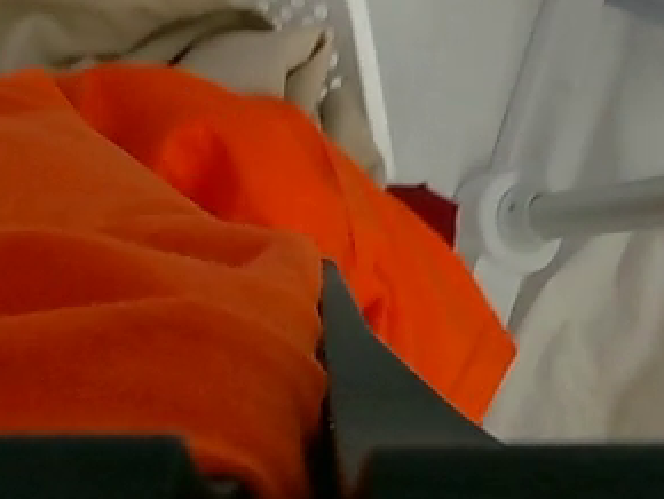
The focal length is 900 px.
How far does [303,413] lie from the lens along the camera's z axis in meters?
0.09

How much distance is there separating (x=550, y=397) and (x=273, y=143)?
240mm

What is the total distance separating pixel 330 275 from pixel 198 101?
0.16 meters

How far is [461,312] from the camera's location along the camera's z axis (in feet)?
1.09

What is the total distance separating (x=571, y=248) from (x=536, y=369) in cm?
7.0

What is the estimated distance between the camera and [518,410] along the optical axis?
0.46 m

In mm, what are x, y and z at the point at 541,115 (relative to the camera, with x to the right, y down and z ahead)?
(118, -76, 505)

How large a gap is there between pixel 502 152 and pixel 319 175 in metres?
0.23

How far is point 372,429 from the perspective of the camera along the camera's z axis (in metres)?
0.08

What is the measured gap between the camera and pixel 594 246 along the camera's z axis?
470mm

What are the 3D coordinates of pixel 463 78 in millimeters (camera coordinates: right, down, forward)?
(75, -97, 505)

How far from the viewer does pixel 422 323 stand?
0.32 meters

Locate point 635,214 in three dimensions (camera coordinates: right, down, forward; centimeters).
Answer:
(13.4, -1.6, 39.9)

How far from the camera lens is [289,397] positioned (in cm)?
8.8

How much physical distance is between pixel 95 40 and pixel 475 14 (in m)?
0.25

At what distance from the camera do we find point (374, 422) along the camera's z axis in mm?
82

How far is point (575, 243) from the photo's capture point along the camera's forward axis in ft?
1.59
